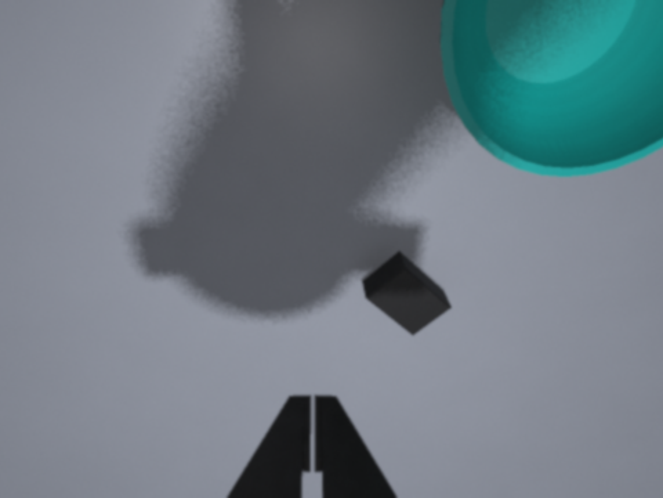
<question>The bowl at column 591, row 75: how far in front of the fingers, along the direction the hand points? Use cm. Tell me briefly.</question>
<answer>Approx. 7.0 cm.</answer>
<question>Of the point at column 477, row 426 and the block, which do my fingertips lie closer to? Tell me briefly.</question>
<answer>That would be the block.</answer>
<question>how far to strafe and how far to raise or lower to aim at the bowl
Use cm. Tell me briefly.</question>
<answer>9.5 cm right and 7.7 cm up, then it's aligned.</answer>
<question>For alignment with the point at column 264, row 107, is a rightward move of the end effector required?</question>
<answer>no</answer>
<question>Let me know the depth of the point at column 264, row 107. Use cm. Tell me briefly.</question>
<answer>About 15.9 cm.</answer>
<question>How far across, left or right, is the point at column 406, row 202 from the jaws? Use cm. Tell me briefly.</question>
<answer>3.8 cm right.</answer>
